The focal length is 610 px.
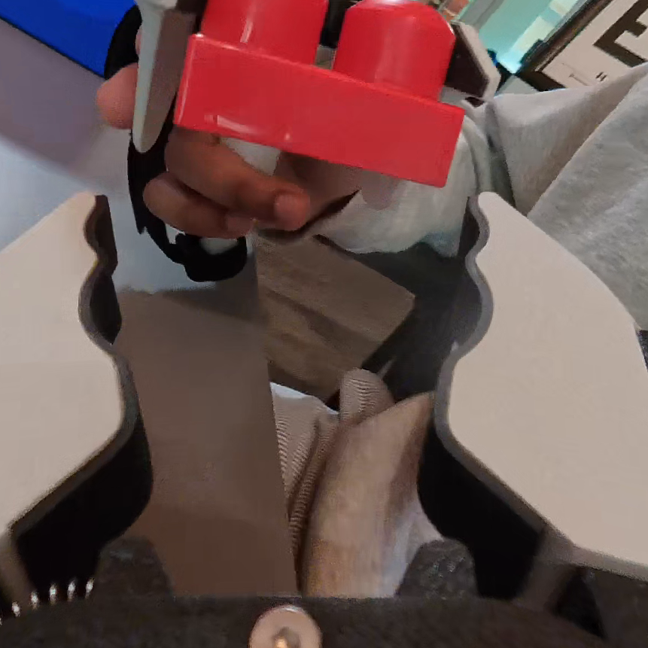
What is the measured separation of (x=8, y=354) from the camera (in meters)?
0.08

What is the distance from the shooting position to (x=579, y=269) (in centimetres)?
10.2

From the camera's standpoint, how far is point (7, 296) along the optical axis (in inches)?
3.61

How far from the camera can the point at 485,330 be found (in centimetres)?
9.0

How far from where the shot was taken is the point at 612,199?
0.31 metres

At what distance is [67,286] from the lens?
0.308ft

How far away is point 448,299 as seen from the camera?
422 millimetres

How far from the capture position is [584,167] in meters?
0.33
